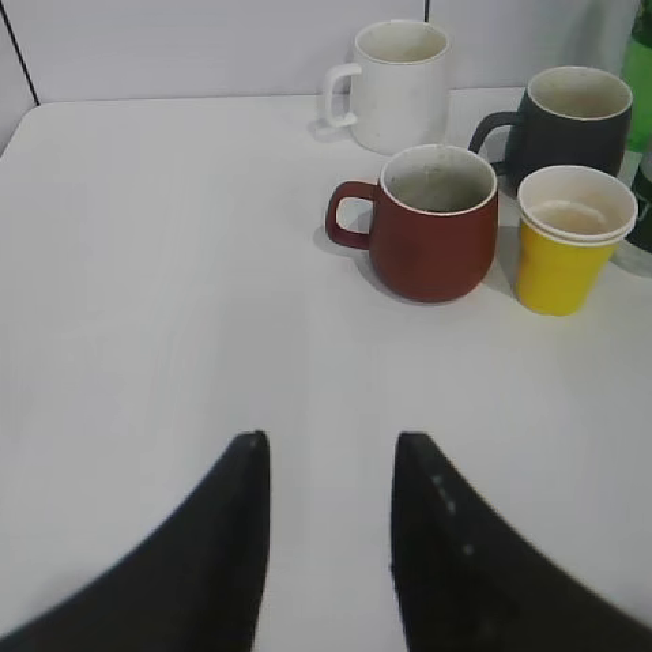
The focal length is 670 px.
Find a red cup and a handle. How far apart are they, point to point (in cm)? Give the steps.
Red cup: at (430, 238), depth: about 42.8 cm
Handle: at (351, 189), depth: about 46.8 cm
Difference in the image plane: about 6.2 cm
Depth difference = 46.8 - 42.8 = 4.0 cm
Distance = sqrt(difference in the image plane^2 + depth difference^2) = sqrt(6.2^2 + 4.0^2) = 7.4 cm
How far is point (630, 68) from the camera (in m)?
0.55
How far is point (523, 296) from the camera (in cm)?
46.2
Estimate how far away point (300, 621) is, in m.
0.33
